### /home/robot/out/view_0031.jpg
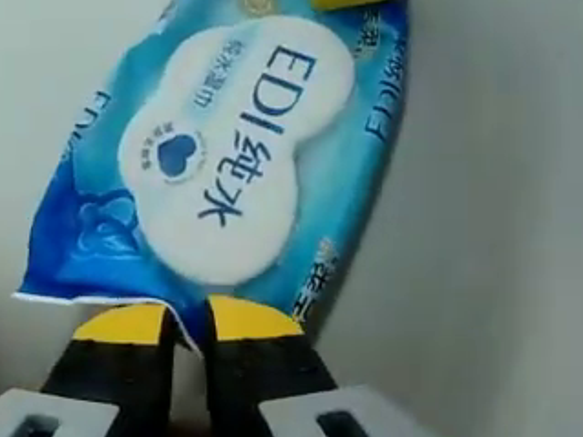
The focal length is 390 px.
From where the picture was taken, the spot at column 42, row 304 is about 15.2cm away.
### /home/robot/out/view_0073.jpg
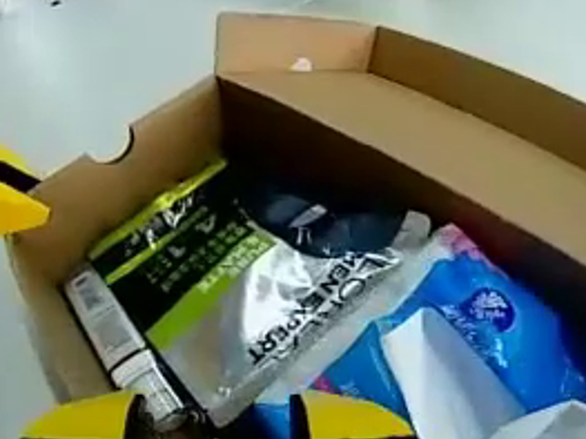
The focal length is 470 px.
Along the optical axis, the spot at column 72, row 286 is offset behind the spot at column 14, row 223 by 4.6cm.
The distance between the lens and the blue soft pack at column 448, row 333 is 13.6cm.
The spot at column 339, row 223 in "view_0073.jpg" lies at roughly 22.3cm from the camera.
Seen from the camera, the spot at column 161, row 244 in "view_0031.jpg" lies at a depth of 12.8cm.
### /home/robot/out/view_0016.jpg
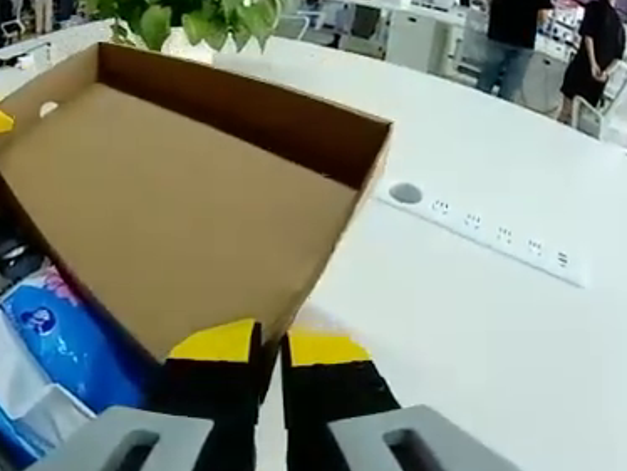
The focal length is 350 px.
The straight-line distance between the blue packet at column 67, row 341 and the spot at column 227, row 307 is 8.6cm.
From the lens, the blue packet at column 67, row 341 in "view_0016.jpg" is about 14.1cm away.
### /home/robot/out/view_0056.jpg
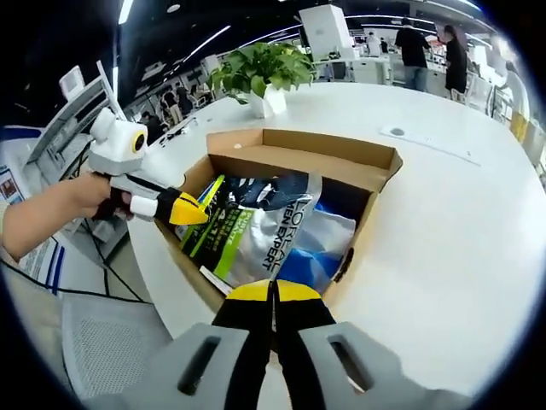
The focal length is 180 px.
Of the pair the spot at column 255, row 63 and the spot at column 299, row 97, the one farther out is the spot at column 299, row 97.
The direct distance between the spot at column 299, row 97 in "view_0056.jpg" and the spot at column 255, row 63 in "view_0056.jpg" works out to 34.2cm.
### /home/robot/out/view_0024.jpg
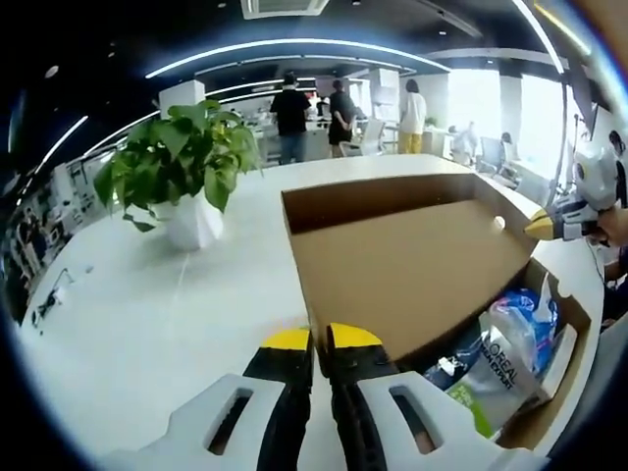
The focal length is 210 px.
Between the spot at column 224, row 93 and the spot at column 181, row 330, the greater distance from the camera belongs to the spot at column 224, row 93.
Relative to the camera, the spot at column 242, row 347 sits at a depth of 21.3cm.
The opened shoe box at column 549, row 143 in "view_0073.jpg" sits 27.5cm from the camera.
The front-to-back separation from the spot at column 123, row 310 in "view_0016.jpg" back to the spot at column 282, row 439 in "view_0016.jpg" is 4.5cm.
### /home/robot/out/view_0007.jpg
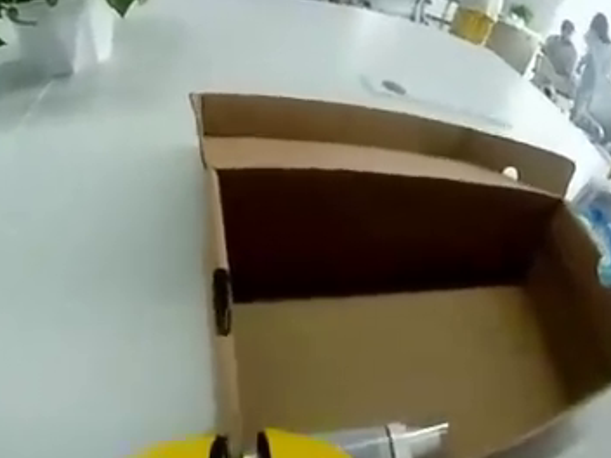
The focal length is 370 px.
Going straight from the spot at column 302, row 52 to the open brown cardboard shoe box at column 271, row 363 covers 51.1cm.
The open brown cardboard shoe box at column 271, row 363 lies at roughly 20.4cm from the camera.
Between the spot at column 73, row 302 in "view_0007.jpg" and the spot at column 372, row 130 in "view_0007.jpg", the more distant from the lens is the spot at column 372, row 130 in "view_0007.jpg".
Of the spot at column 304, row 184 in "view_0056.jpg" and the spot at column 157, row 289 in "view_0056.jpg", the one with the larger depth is the spot at column 157, row 289 in "view_0056.jpg".
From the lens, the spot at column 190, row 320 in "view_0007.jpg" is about 21.3cm away.
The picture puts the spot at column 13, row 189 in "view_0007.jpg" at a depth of 25.0cm.
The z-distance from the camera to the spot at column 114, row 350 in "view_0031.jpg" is 7.8cm.
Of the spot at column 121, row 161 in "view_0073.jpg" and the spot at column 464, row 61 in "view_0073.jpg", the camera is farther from the spot at column 464, row 61 in "view_0073.jpg".
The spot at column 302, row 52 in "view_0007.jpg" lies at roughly 55.7cm from the camera.
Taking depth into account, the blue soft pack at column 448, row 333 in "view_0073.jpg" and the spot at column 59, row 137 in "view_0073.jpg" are 43.2cm apart.
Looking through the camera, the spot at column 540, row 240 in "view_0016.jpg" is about 36.4cm away.
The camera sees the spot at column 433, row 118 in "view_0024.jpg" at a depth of 402.9cm.
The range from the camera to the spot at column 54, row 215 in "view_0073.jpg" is 23.4cm.
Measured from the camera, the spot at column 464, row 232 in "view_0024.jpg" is 20.9cm away.
